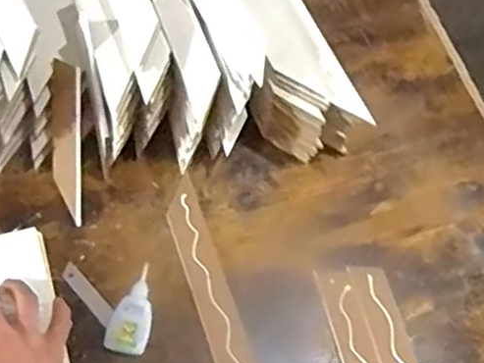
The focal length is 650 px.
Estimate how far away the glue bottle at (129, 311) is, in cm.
65.4
